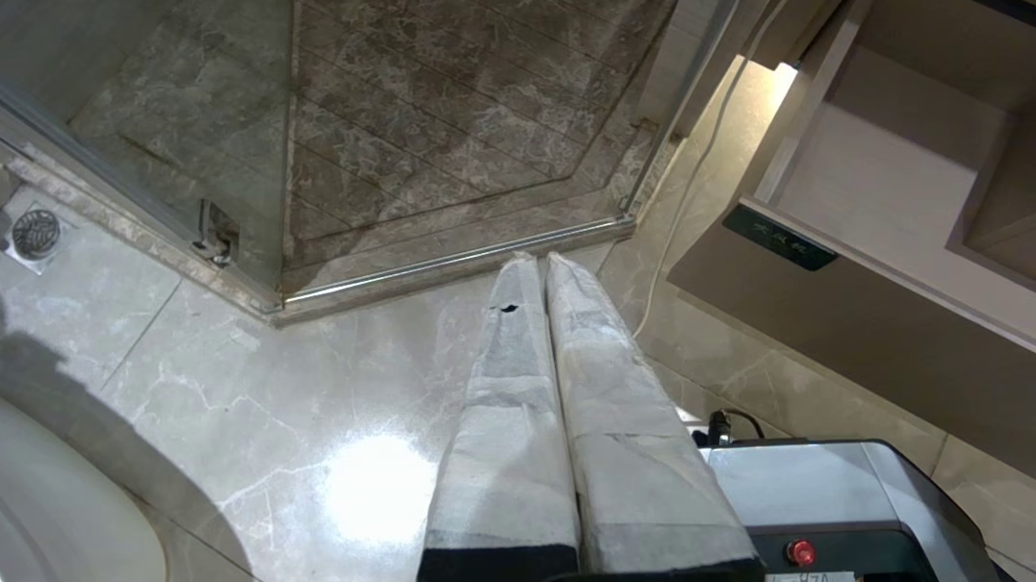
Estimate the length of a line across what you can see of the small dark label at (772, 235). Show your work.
Real size ≈ 9.8 cm
Endpoints: (729, 213), (826, 264)
Size in the image = √((826 - 729)² + (264 - 213)²) = 110 px
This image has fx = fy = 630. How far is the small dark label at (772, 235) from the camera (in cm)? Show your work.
Depth = focal length × real size / size in the image = 630 × 9.8 / 110 = 56.1 cm
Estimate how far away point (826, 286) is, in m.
0.601
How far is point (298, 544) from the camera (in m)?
0.917
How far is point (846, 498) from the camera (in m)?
0.696
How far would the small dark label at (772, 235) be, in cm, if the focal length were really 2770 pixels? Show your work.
Depth = focal length × real size / size in the image = 2770 × 9.8 / 110 = 246.8 cm
